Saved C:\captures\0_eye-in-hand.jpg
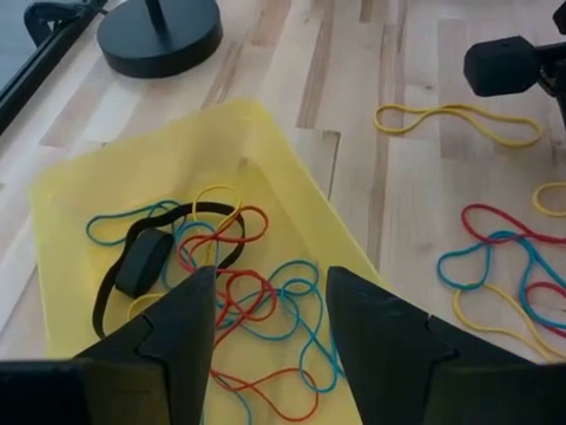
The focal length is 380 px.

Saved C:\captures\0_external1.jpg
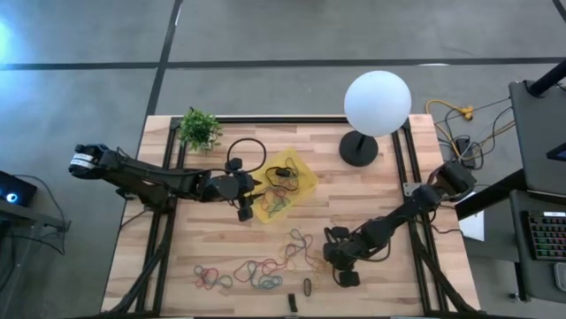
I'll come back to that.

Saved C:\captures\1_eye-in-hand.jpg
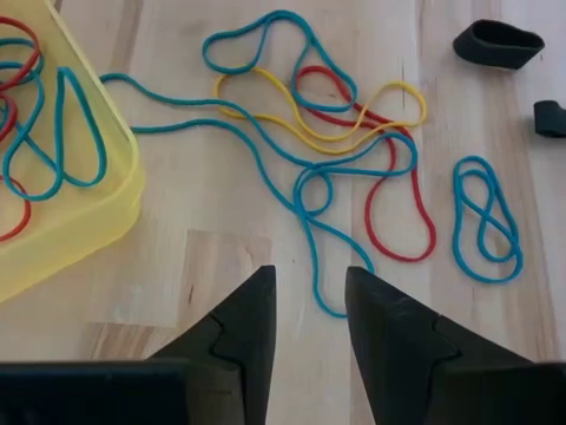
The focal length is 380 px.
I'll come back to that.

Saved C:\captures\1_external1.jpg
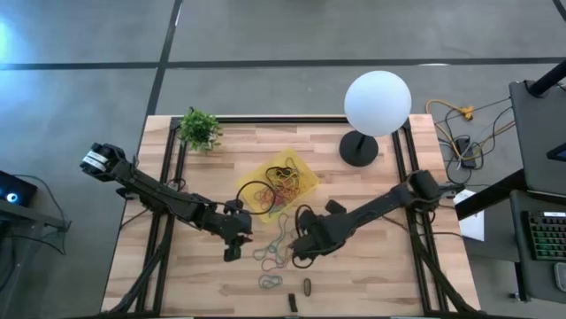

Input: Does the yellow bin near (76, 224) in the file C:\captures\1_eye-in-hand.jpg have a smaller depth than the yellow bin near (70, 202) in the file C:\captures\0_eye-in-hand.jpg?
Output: yes
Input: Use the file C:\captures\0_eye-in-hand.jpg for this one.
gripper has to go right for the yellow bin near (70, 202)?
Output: no
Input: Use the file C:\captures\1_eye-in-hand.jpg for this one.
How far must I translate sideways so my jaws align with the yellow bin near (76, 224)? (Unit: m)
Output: 0.079 left
